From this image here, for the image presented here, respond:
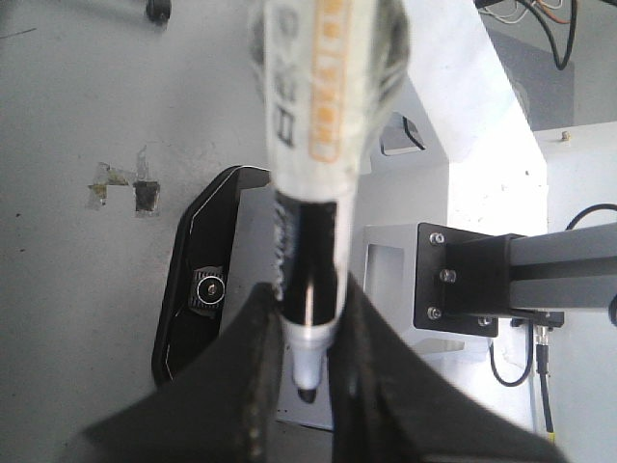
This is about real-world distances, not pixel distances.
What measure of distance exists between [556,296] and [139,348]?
2.811 feet

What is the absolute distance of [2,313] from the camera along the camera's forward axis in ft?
2.818

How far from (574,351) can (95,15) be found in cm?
105.3

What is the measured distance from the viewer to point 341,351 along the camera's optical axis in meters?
0.093

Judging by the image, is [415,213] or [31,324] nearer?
[415,213]

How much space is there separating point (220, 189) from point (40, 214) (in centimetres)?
34.4

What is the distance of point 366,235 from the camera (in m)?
0.536

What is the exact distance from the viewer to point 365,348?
84 millimetres

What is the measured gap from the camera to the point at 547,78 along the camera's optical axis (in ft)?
4.856

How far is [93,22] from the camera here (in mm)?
1009

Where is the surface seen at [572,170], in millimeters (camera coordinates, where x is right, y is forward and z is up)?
(278, 504, 42)

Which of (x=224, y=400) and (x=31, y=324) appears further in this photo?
(x=31, y=324)

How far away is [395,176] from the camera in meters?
0.534

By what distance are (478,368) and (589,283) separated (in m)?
0.236

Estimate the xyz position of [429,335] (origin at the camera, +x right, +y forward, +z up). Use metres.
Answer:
(0.080, 0.314, -0.083)

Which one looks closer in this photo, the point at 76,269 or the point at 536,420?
the point at 536,420

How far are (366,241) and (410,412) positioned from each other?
0.475 meters

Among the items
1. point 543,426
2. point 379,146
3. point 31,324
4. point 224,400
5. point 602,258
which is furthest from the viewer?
point 31,324

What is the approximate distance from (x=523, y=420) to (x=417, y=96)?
0.316 m

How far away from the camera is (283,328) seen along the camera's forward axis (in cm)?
9.8

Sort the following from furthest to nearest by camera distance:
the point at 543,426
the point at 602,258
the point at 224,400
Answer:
the point at 543,426
the point at 602,258
the point at 224,400

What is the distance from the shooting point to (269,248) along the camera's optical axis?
747 mm

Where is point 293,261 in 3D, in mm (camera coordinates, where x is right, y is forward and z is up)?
(-3, 84, -9)
